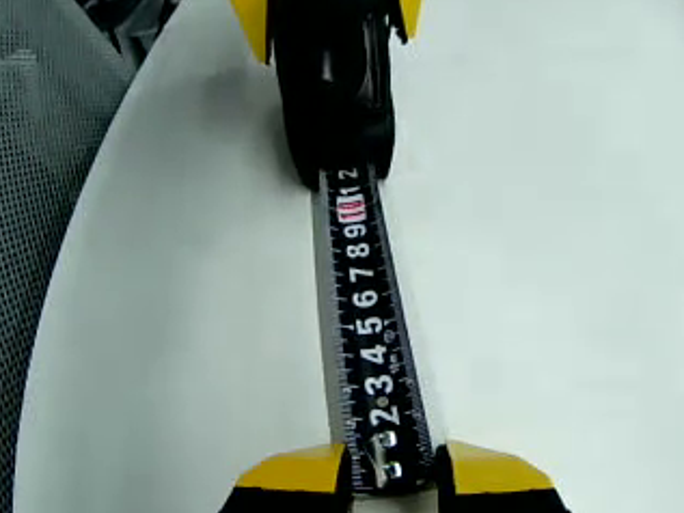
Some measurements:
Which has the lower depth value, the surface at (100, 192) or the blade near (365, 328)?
The blade near (365, 328).
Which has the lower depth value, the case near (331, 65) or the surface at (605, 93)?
The case near (331, 65).
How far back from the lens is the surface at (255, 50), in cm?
17.7 centimetres.
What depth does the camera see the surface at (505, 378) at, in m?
0.137 metres.
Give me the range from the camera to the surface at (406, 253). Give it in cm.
17.0 centimetres.
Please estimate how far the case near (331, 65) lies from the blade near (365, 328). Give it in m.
0.093 metres.
